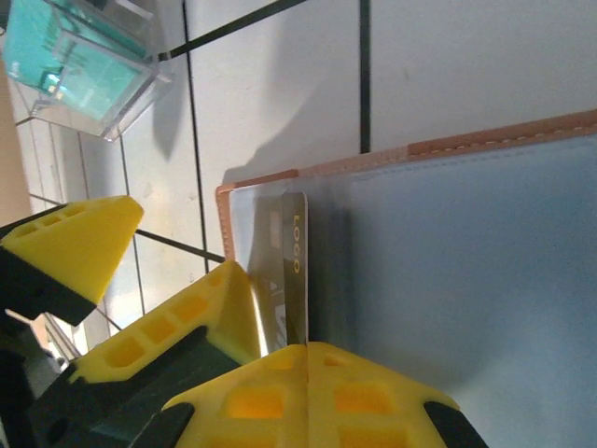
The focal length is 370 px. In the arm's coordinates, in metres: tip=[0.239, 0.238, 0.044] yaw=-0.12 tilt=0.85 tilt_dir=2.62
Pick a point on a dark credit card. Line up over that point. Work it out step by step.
Dark credit card: pixel (296, 253)
Where the gripper would land: (371, 329)
Error right in the picture ≈ -0.018 m
Error up in the picture ≈ 0.023 m
Picture right, in the arm's axes = (cos(yaw), sin(yaw)) = (cos(-0.12), sin(-0.12)) = (0.993, -0.120)
Picture up, in the arm's axes = (-sin(yaw), cos(yaw)) = (0.120, 0.993)
Move = error right × picture right + error up × picture up = -0.018 × (0.993, -0.120) + 0.023 × (0.120, 0.993) = (-0.015, 0.025) m
New position = tip + move = (0.239, 0.238) + (-0.015, 0.025) = (0.224, 0.263) m
Distance to move = √((-0.015)² + 0.025²) = 0.029 m
Lined up before the move (within 0.02 m)? 0.029 ≥ 0.02, so no
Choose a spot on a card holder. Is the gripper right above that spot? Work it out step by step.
Card holder: pixel (466, 262)
Where the gripper would land: (371, 329)
Error right in the picture ≈ 0.027 m
Error up in the picture ≈ 0.025 m
Picture right, in the arm's axes = (cos(yaw), sin(yaw)) = (cos(-0.12), sin(-0.12)) = (0.993, -0.120)
Picture up, in the arm's axes = (-sin(yaw), cos(yaw)) = (0.120, 0.993)
Move = error right × picture right + error up × picture up = 0.027 × (0.993, -0.120) + 0.025 × (0.120, 0.993) = (0.030, 0.022) m
New position = tip + move = (0.239, 0.238) + (0.030, 0.022) = (0.269, 0.260) m
Distance to move = √(0.030² + 0.022²) = 0.037 m
Lined up (within 0.02 m)? 0.037 ≥ 0.02, so no
